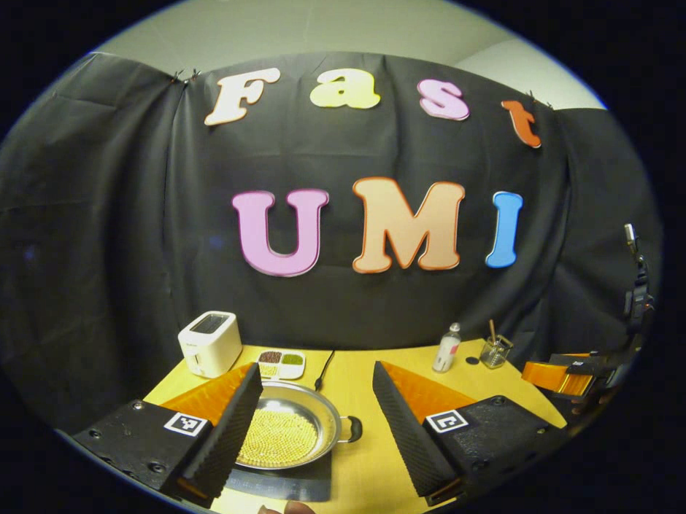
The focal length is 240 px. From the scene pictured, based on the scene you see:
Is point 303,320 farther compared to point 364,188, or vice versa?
point 303,320

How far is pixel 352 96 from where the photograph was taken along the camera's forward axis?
567mm

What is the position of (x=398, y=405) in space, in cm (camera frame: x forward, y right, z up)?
(8.6, 2.9, -7.8)

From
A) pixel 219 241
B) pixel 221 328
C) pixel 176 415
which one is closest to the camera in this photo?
pixel 176 415

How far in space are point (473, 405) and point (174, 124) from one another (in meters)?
1.110

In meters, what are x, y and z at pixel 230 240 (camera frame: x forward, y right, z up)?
(0.681, -0.356, 0.060)

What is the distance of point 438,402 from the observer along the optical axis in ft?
0.269

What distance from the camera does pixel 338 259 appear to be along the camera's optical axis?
66.9 cm

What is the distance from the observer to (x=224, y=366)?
538 mm

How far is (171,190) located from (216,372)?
710mm

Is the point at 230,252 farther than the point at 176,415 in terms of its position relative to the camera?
Yes

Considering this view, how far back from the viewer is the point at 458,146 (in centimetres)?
58.2

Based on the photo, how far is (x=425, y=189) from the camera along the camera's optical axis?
2.010 feet

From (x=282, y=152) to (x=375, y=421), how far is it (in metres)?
0.857

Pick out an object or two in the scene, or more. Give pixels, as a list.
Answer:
- cooktop (293, 483)

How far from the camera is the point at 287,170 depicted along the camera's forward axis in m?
0.622

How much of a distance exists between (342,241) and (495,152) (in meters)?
0.630

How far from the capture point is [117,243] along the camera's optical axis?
0.510 metres
